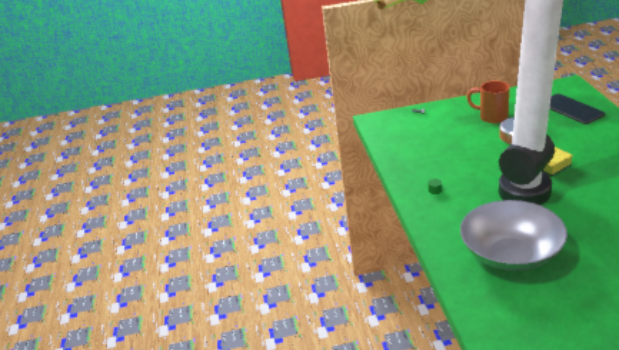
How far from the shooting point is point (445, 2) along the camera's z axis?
1954 millimetres

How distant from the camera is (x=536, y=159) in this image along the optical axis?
1325 mm

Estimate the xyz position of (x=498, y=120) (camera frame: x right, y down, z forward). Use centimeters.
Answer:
(47.5, -13.7, 168.9)

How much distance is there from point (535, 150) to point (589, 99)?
518 mm

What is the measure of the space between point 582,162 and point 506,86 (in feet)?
0.969

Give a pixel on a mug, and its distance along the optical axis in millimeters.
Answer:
[492, 102], 1665 millimeters

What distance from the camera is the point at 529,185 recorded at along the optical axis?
1.376 metres

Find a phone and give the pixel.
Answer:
[575,109]

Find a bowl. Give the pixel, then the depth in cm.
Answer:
(513, 235), 130.6 cm

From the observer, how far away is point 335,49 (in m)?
1.975

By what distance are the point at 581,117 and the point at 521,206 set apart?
0.468 metres

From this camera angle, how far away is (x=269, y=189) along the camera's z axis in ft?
9.781

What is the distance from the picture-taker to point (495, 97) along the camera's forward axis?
1.657 meters

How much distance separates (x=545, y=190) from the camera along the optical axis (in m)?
1.370

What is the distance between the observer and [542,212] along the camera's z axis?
128.8 cm

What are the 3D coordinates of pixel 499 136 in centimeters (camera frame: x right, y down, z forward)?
(46.2, -9.4, 162.8)
